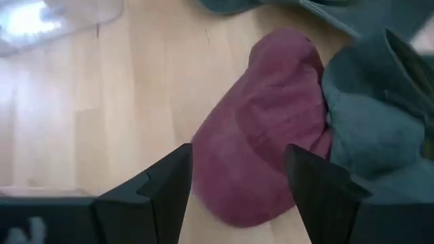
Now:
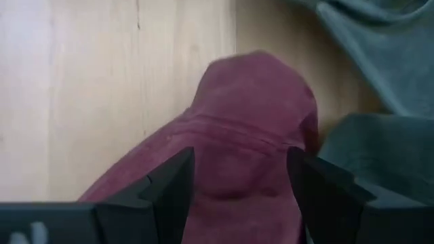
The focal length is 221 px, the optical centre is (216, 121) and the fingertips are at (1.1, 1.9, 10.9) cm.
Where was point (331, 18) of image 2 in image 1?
[311, 5]
